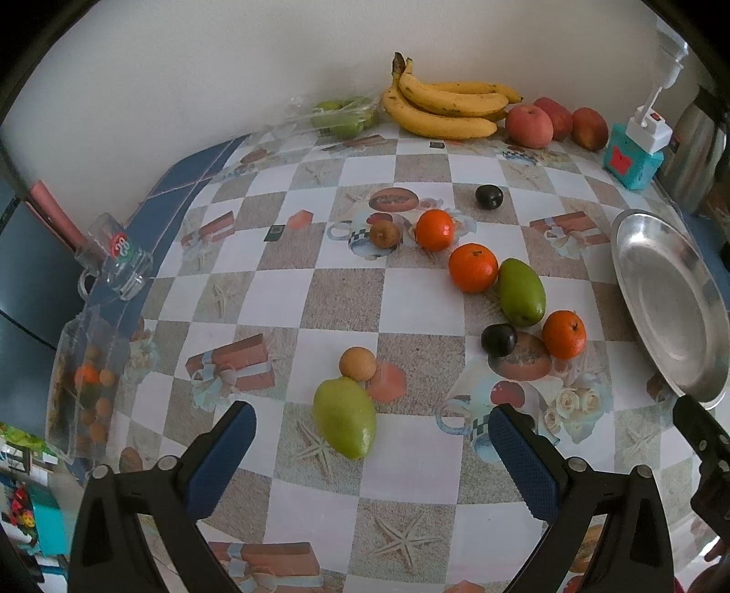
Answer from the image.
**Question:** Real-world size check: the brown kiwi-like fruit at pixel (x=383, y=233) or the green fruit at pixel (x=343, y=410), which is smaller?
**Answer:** The brown kiwi-like fruit

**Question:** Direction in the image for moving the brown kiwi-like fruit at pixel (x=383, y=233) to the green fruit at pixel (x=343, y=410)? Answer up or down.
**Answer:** Down

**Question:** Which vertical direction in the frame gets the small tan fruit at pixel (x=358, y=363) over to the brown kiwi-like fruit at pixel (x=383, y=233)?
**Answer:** Up

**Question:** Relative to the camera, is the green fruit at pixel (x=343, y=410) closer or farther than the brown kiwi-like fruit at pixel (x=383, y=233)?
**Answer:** Closer

